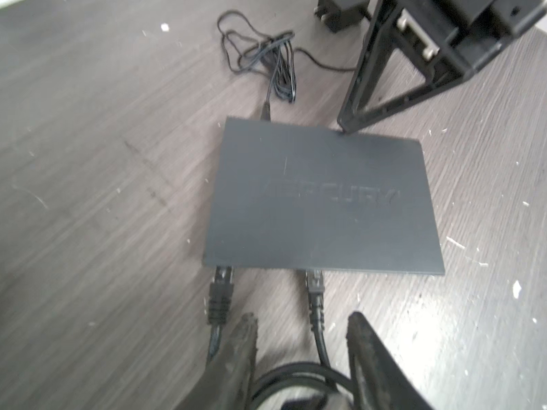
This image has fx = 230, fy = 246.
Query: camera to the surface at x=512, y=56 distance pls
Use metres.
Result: Roughly 0.264 metres from the viewpoint.
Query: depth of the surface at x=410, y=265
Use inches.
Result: Its depth is about 5.7 inches.
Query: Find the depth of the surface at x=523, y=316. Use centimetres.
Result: About 16.1 centimetres.
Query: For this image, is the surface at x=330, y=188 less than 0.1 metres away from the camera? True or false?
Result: false
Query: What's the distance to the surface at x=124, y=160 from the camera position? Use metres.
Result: About 0.190 metres.
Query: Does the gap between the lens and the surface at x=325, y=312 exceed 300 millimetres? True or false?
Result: false
